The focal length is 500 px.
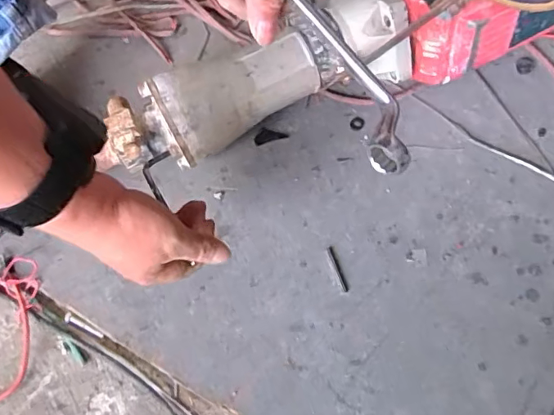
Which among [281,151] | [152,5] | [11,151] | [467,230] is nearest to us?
[11,151]

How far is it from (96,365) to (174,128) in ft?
0.777

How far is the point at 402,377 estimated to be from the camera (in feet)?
1.388

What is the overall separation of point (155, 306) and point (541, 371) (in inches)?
13.46

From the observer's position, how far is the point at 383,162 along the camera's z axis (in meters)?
0.294

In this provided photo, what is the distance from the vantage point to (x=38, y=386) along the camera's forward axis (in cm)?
47.3

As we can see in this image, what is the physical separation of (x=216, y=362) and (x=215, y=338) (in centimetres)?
2.1

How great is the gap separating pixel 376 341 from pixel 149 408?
21.3 centimetres

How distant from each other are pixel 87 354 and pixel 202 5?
44.9cm

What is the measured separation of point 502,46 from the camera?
515 mm

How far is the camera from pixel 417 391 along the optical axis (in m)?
0.418

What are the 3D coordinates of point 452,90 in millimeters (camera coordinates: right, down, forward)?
(201, -135, 564)

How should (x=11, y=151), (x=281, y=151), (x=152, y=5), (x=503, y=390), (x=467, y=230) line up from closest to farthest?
(x=11, y=151), (x=503, y=390), (x=467, y=230), (x=281, y=151), (x=152, y=5)

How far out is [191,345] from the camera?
0.452 metres

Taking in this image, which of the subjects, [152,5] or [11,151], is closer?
[11,151]

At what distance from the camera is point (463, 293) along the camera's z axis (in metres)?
0.452

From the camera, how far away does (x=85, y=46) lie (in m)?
0.639

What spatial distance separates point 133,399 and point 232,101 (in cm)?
29.2

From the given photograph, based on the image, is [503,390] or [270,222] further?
[270,222]

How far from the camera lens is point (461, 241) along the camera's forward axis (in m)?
0.473

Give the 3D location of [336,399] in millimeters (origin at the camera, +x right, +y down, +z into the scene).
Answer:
(50, 161, 420)

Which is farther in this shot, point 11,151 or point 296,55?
point 296,55

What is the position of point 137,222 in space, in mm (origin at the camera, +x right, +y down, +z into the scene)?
(-90, 10, 321)
